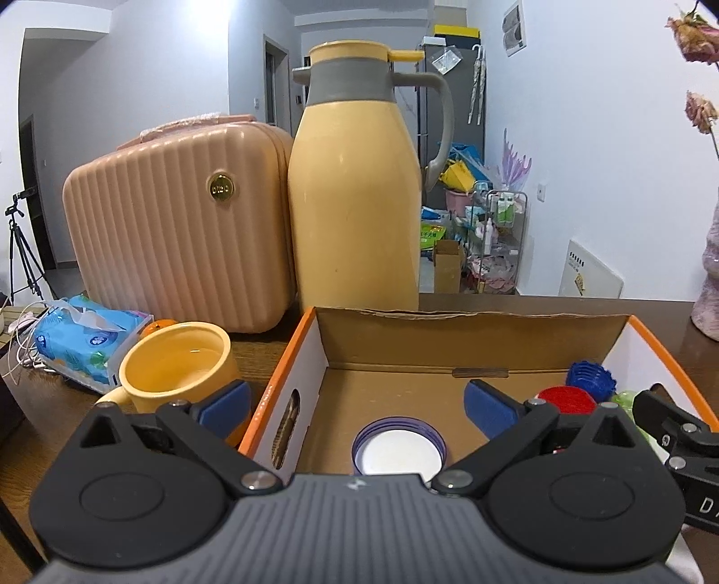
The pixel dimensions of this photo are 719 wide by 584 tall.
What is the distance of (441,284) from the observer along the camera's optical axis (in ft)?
6.602

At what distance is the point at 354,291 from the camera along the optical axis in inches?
13.08

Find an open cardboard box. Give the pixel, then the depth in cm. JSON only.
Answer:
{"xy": [450, 341], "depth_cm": 29.9}

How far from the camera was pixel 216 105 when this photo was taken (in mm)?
2077

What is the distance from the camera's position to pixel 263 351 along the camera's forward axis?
35.6cm

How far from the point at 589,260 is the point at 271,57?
3.672 meters

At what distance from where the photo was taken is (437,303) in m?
0.439

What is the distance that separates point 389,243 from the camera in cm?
32.0

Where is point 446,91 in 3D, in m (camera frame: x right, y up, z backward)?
(0.087, 0.206, -0.278)

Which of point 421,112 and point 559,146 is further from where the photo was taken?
point 421,112

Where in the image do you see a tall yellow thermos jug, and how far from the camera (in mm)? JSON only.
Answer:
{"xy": [354, 193], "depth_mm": 291}

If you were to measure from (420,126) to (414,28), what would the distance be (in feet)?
7.220

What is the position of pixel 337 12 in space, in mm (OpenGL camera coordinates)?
(-268, 3633, -3091)

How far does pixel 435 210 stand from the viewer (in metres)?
2.696

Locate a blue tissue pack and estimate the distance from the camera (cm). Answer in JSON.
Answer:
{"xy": [85, 337], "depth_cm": 26.2}

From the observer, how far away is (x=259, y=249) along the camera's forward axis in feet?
1.037

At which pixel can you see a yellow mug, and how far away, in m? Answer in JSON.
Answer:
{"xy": [179, 366], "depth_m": 0.264}

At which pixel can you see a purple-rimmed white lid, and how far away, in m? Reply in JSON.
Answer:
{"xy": [398, 449], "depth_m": 0.227}

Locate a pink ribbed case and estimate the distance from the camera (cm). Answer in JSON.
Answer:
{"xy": [179, 224], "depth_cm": 30.4}

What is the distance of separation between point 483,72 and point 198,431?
3007mm

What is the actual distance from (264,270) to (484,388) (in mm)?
258

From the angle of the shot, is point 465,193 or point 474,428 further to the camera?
point 465,193

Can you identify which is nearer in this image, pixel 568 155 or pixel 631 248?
pixel 631 248
